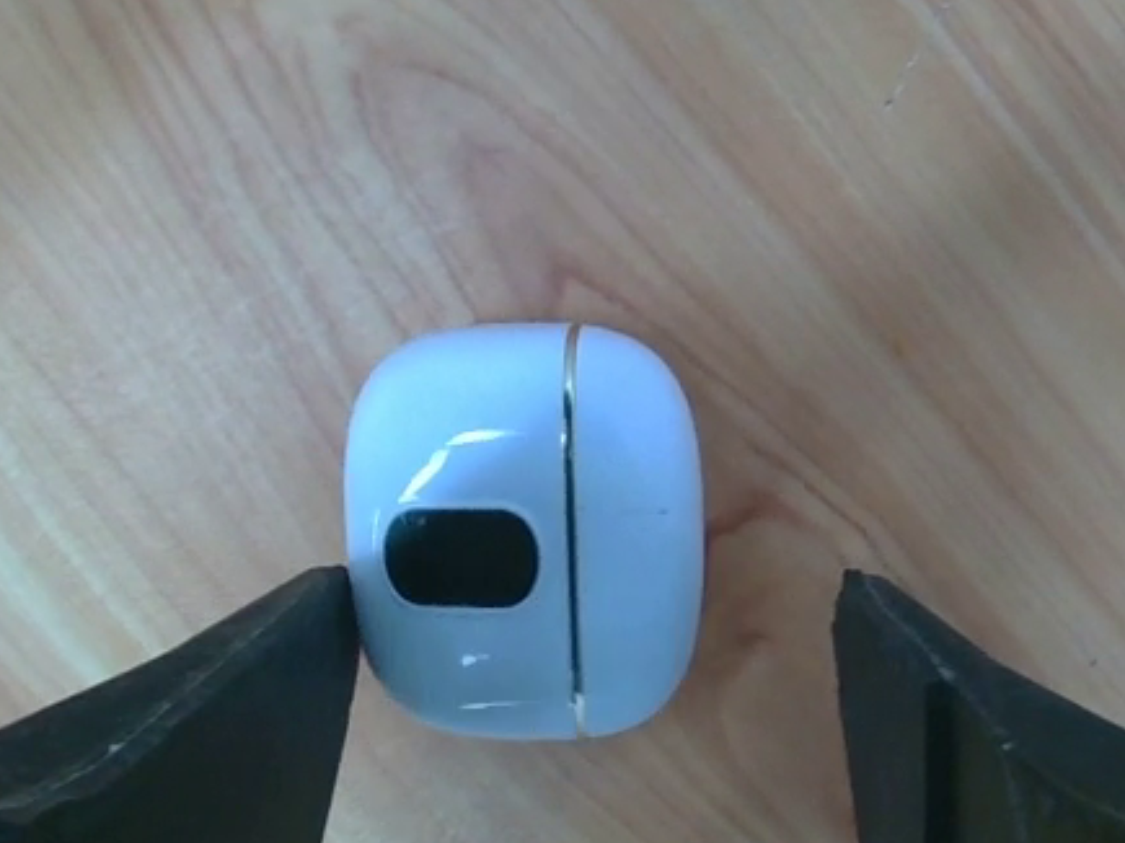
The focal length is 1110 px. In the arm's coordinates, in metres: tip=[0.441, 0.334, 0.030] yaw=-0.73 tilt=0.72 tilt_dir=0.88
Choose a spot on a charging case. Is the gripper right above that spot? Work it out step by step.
Charging case: at (526, 533)
Spot straight below the gripper: (583, 601)
Error right in the image ~ -0.006 m
Error up in the image ~ 0.012 m
Image right, in the arm's axes = (cos(yaw), sin(yaw)) = (cos(-0.73), sin(-0.73)) = (0.745, -0.667)
Image up, in the arm's axes = (-sin(yaw), cos(yaw)) = (0.667, 0.745)
Move = error right * image right + error up * image up = -0.006 * (0.745, -0.667) + 0.012 * (0.667, 0.745) = (0.004, 0.013) m
Goal = tip + move = (0.441, 0.334) + (0.004, 0.013) = (0.445, 0.347) m
Distance to move = sqrt(0.004**2 + 0.013**2) = 0.014 m
Lined up (within 0.02 m)? 0.014 < 0.02, so yes
